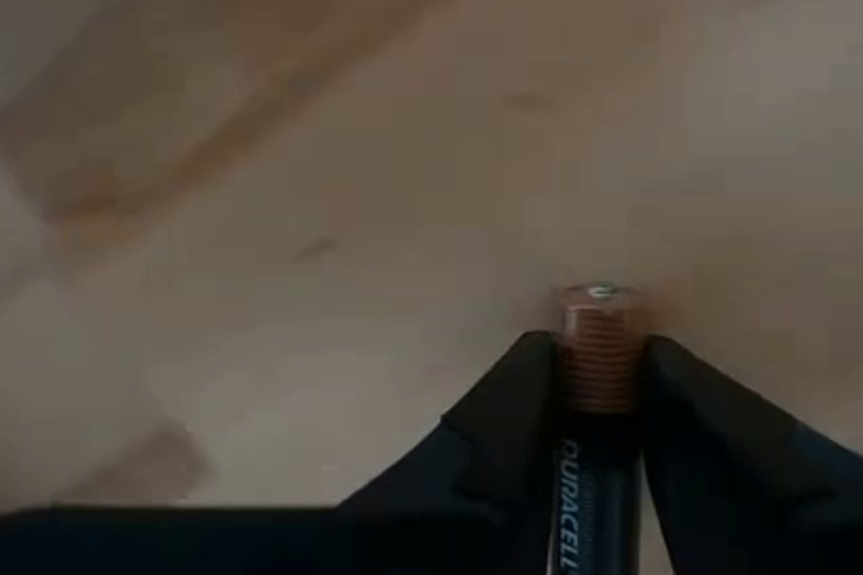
- gripper-frame offset to the copper-topped battery at pixel 601,339 (inches; count left and down and forward as positive): (+0.0, -0.3, -0.3)
- fingertip-to-black-and-copper cylindrical battery at pixel 597,493 distance (inches): 0.8
